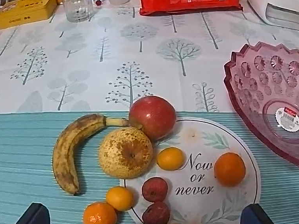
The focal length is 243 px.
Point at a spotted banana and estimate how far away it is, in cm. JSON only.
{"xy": [67, 155], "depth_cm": 32.7}
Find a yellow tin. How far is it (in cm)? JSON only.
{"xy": [25, 10], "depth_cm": 56.8}
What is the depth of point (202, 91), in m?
0.42
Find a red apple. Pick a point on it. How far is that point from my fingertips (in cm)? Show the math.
Where the fingertips would meet: pixel (141, 202), depth ≈ 13.1 cm
Red apple: pixel (152, 117), depth ≈ 32.4 cm
Forward = object depth − fingertip depth = 32.4 − 13.1 = 19.3 cm
Right of the fingertips ≈ 1.4 cm
Down from the fingertips ≈ -6.5 cm
Straight-line distance = √(forward² + right² + down²) = √(19.3² + 1.4² + (-6.5)²) = 20.4 cm
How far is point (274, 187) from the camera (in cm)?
31.9
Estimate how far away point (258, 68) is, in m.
0.41
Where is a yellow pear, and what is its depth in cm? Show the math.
Position in the image: (125, 152)
Edge pixels: (98, 158), (153, 149)
Span in pixels = √((153 − 98)² + (158 − 149)²) = 56 px
Actual span ≈ 7.1 cm
Depth = focal length × actual span / span in pixels = 243 × 7.1 / 56 = 30.8 cm
